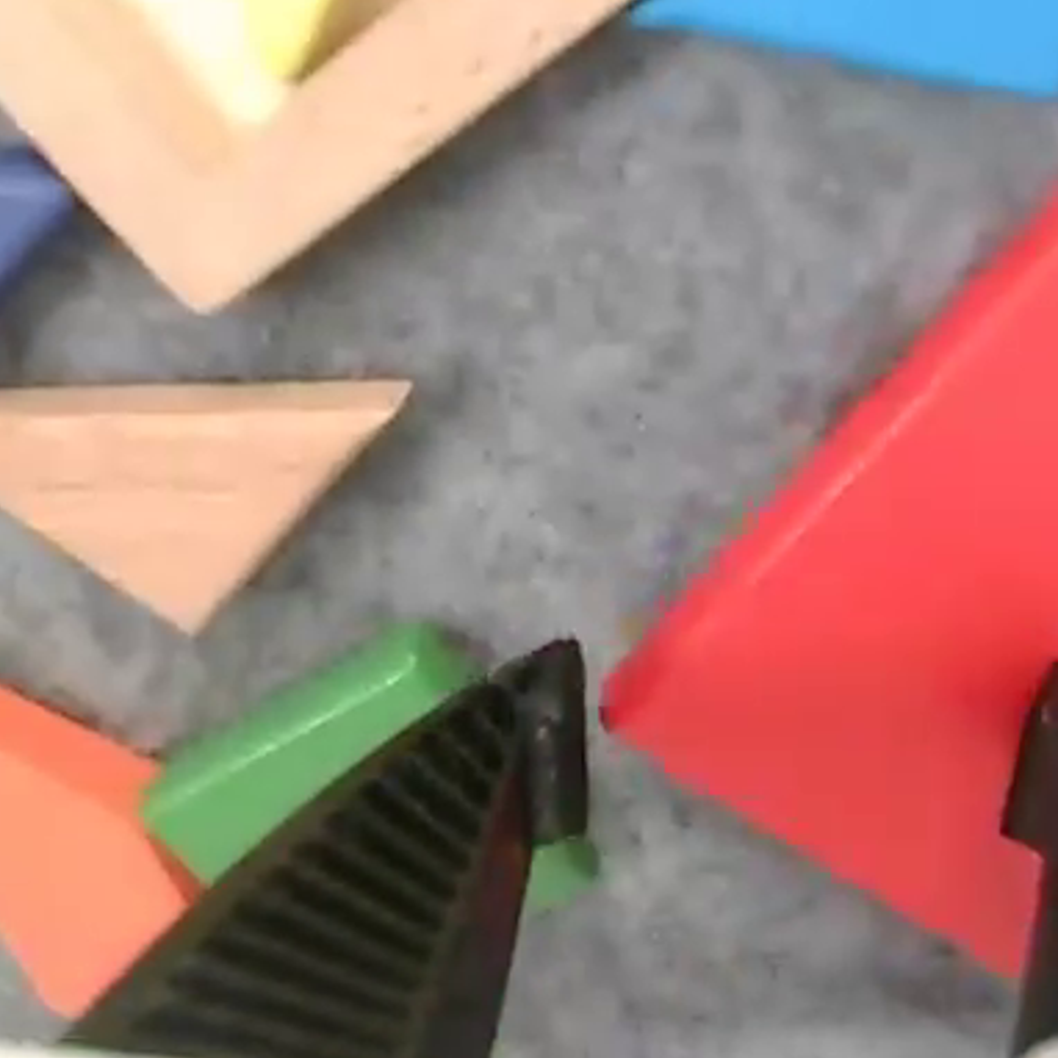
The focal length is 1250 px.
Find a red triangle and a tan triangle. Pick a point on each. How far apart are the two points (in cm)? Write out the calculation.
Red triangle: at (840, 679), depth ≈ 11.8 cm
Tan triangle: at (170, 486), depth ≈ 11.3 cm
Gap in the image plane ≈ 6.4 cm
Depth gap = 11.8 - 11.3 = 0.5 cm
Total distance = √(gap in the image plane² + depth gap²) = √(6.4² + 0.5²) = 6.4 cm
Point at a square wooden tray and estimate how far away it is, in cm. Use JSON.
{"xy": [217, 200], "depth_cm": 10.1}
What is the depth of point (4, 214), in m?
0.102
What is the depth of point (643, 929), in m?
0.147
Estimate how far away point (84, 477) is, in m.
0.114
